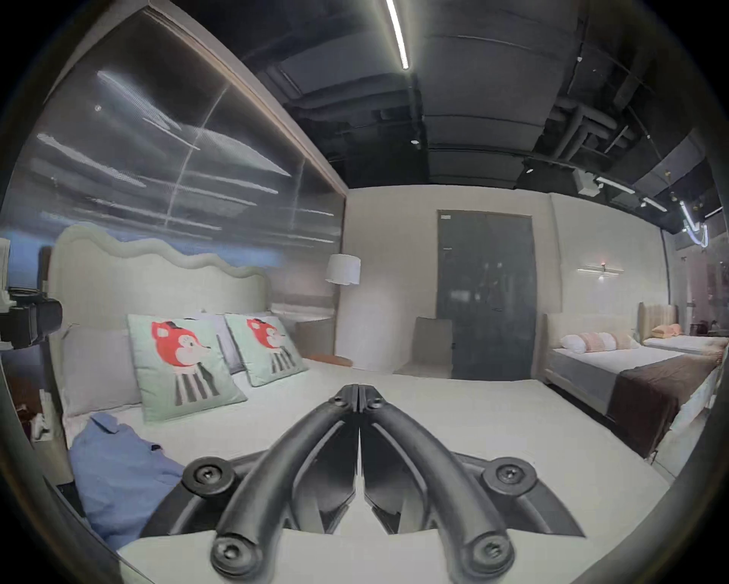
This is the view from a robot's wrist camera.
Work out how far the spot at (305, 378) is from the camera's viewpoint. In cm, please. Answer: 108.1 cm
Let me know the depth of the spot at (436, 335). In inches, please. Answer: 74.5 in
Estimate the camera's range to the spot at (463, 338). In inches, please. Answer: 102.9 in
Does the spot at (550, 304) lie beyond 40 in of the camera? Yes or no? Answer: yes
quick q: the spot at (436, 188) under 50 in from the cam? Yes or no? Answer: no
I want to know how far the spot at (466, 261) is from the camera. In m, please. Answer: 2.681 m
